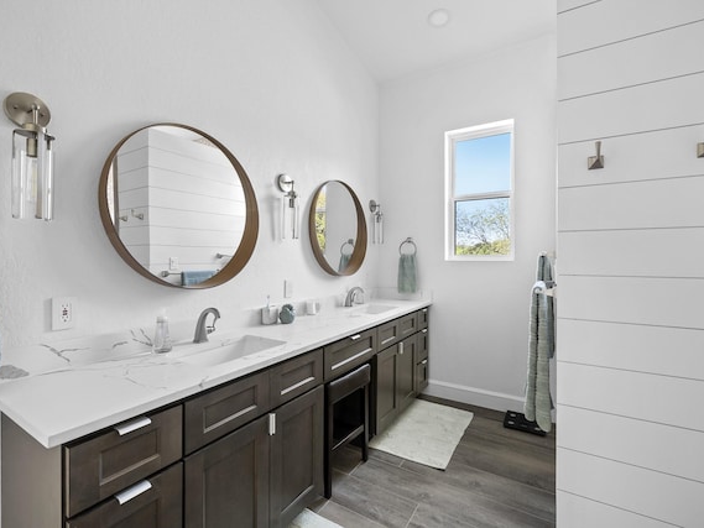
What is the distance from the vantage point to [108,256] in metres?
1.47

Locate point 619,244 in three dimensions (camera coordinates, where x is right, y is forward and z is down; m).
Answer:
(0.91, 1.20, -0.07)

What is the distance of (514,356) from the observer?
2.88 metres

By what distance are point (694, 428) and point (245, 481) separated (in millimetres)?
1525

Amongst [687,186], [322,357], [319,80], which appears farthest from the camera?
[319,80]

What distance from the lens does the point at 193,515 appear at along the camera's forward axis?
3.71 feet

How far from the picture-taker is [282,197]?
2.33 m

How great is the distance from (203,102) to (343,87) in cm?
149

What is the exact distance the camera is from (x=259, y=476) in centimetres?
138

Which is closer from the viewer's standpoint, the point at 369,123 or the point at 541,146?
the point at 541,146

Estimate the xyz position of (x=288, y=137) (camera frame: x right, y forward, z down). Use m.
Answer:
(-0.43, 2.40, -0.87)

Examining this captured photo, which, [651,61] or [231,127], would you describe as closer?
[651,61]

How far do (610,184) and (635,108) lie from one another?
0.25m

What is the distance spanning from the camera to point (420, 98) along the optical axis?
10.8ft

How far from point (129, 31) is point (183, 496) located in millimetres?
1871

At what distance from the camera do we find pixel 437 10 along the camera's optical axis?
8.57 feet

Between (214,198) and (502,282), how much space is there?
2303 millimetres

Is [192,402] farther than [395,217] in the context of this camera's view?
No

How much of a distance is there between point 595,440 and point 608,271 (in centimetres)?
60

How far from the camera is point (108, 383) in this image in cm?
113

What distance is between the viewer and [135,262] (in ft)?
4.97

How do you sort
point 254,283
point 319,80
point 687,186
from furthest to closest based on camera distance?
1. point 319,80
2. point 254,283
3. point 687,186

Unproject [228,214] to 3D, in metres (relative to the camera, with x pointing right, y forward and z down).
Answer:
(-0.70, 1.97, -0.28)
